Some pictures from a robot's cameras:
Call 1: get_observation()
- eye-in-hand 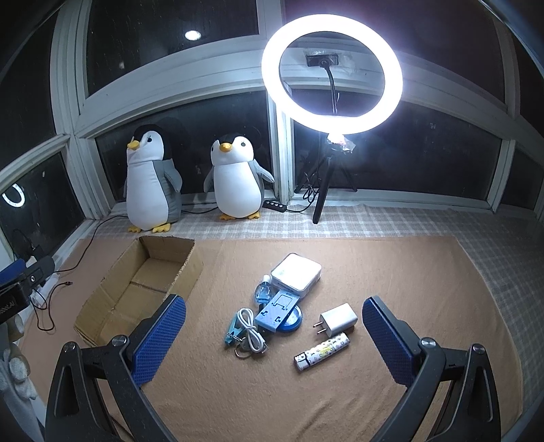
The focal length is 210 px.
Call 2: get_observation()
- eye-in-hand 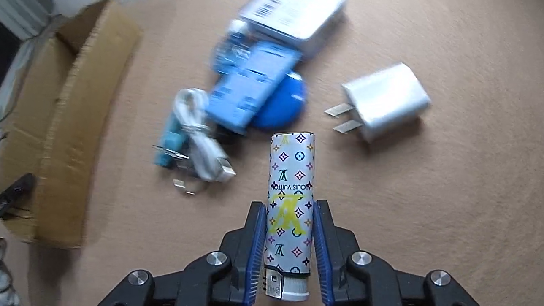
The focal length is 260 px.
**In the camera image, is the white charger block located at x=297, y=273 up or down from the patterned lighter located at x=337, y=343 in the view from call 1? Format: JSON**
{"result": "up"}

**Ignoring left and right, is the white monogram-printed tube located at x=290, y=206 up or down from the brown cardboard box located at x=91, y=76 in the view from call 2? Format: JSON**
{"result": "down"}

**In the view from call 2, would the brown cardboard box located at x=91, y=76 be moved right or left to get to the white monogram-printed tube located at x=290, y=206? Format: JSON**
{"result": "right"}

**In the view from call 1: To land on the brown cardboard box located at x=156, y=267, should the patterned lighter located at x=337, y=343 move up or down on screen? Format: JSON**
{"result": "up"}

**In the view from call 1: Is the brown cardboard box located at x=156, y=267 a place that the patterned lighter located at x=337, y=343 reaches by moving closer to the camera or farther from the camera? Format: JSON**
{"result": "farther"}

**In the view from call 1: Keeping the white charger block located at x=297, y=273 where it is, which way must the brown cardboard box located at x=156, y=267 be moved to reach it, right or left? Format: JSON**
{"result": "right"}

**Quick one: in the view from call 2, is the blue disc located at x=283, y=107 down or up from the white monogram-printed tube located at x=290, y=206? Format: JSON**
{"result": "up"}

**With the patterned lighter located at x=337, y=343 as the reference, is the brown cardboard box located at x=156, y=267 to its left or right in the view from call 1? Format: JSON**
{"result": "left"}

